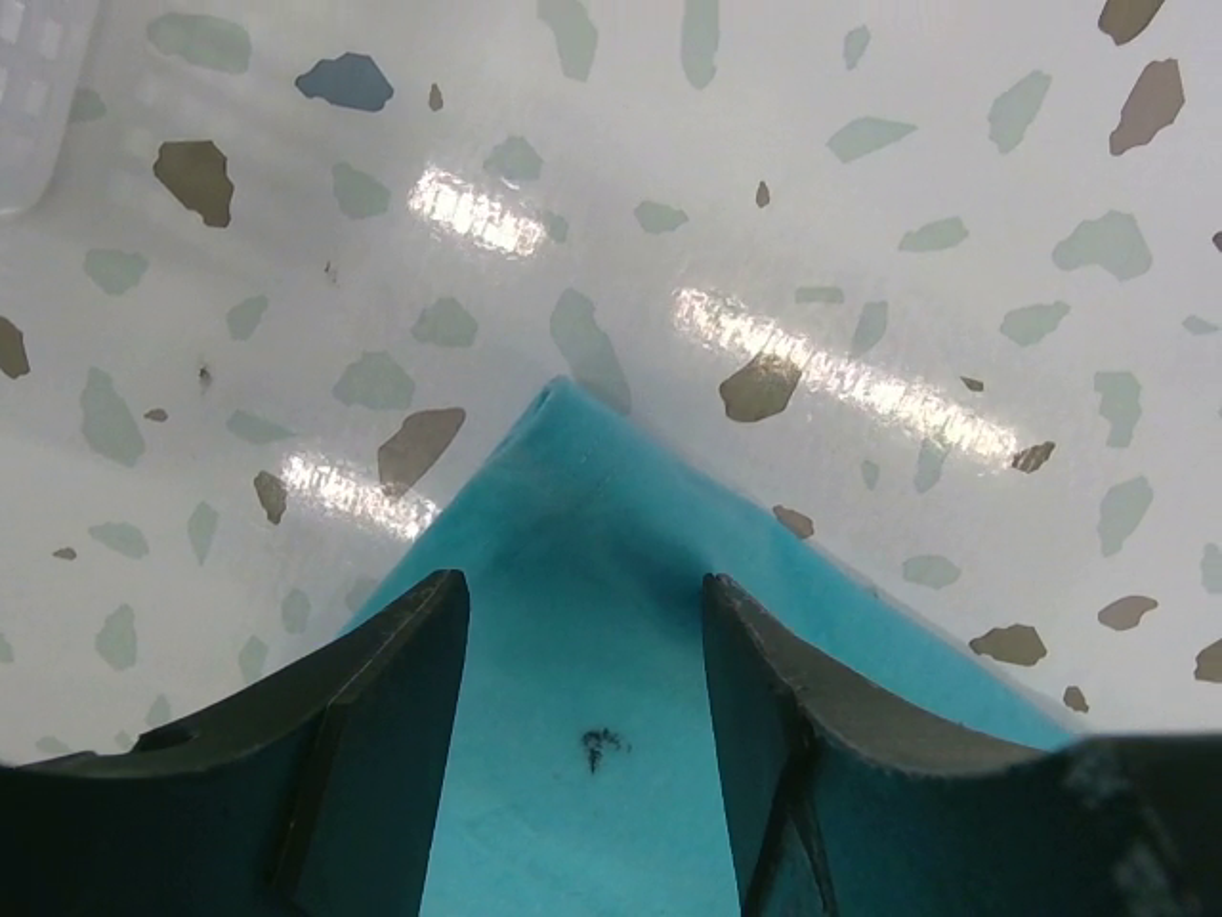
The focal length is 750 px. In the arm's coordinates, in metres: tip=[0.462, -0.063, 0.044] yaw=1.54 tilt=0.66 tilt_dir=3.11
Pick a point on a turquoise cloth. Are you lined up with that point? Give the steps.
Turquoise cloth: pixel (583, 535)
Where the gripper would land if lowered straight down: (586, 552)
Offset right in the image ≈ -0.001 m
Offset up in the image ≈ 0.003 m
Image right, in the arm's axes = (cos(yaw), sin(yaw)) = (cos(1.54), sin(1.54)) = (0.031, 1.000)
Image up, in the arm's axes = (-sin(yaw), cos(yaw)) = (-1.000, 0.031)
Move = offset right × image right + offset up × image up = -0.001 × (0.031, 1.000) + 0.003 × (-1.000, 0.031) = (-0.003, -0.001) m
New position = tip + move = (0.462, -0.063) + (-0.003, -0.001) = (0.459, -0.064) m
Length of the move = √((-0.003)² + (-0.001)²) = 0.003 m
Lined up (within 0.02 m)? 0.003 < 0.02, so yes
